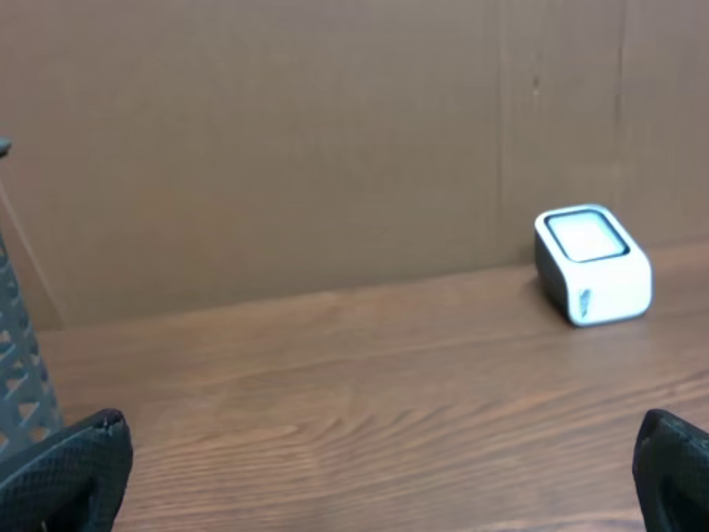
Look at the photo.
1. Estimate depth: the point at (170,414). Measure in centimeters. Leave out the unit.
47.5
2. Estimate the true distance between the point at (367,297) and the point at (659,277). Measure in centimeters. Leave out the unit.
35.7
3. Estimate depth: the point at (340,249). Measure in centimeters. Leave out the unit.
64.4
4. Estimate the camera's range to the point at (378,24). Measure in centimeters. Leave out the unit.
52.8
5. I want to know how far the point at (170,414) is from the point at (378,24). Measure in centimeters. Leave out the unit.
46.4
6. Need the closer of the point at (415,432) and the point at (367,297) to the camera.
point at (415,432)
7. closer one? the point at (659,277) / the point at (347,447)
point at (347,447)
